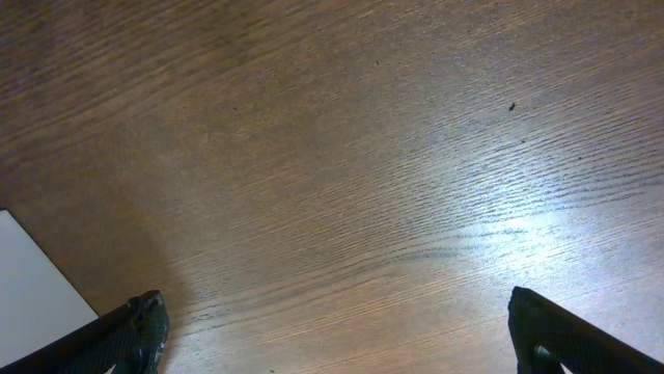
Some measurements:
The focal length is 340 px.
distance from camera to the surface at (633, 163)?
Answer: 8.4 inches.
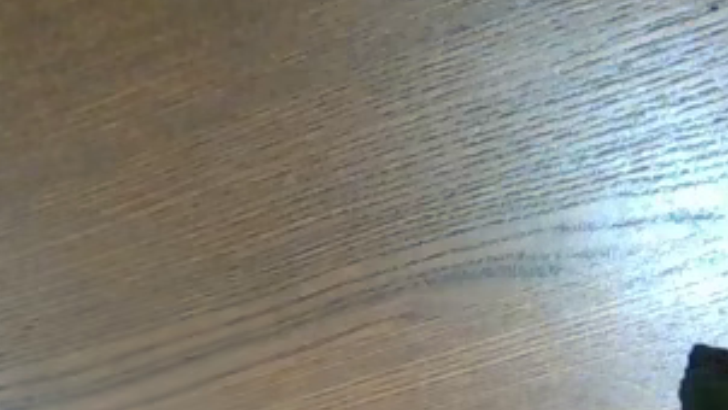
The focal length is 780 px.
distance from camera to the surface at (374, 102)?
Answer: 8.5 inches.
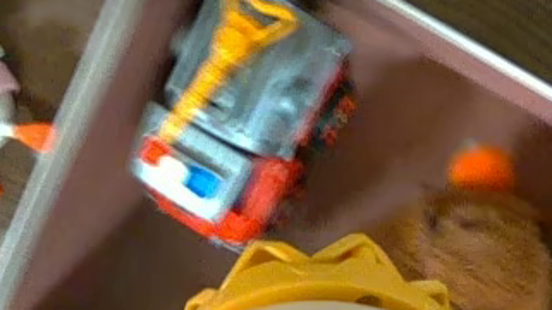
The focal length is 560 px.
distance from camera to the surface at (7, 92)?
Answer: 11.2 inches.
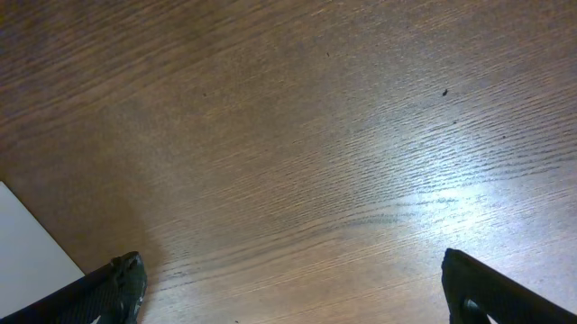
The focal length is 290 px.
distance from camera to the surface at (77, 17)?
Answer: 6.9 inches.
